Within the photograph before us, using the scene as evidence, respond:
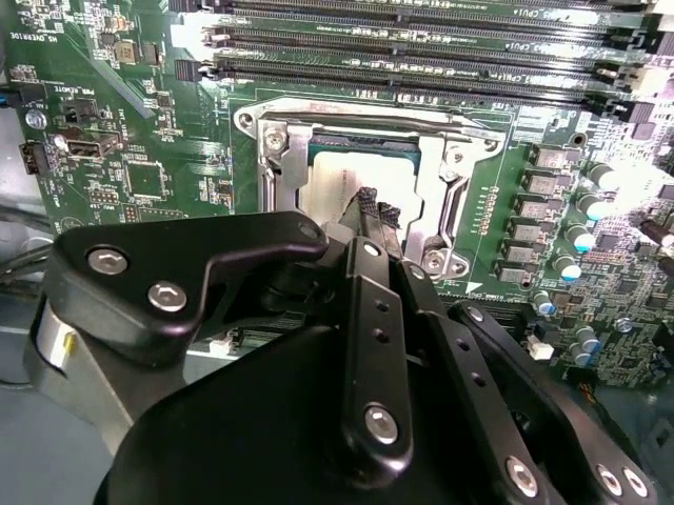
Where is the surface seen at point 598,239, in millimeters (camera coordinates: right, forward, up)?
(110, 173, 5)

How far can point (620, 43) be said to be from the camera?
0.133 meters

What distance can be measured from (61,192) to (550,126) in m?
0.205

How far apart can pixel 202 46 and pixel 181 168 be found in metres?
0.053

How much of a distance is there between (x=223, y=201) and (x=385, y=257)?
0.090 m

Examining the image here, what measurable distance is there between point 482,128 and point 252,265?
0.106 meters

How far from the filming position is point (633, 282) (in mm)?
182

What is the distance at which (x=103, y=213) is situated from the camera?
18.9 cm

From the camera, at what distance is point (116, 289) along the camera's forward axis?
0.068 meters

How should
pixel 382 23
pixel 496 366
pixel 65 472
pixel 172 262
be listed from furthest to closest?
1. pixel 65 472
2. pixel 382 23
3. pixel 496 366
4. pixel 172 262

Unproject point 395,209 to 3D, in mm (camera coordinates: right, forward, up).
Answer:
(23, 160, 16)

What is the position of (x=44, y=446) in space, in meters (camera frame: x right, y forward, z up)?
(-0.118, 0.168, -0.080)

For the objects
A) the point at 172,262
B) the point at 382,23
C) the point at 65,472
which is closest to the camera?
the point at 172,262

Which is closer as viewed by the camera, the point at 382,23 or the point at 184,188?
the point at 382,23

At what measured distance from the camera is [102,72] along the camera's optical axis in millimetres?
158

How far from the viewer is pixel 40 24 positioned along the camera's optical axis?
15.1cm

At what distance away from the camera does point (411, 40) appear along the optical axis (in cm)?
14.1

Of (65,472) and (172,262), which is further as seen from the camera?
(65,472)

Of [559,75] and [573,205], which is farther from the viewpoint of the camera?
[573,205]

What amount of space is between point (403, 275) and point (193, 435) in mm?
76

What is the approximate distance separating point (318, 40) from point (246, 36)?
0.082 ft

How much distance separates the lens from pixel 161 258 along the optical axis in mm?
79

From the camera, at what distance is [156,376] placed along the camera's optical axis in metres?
0.070
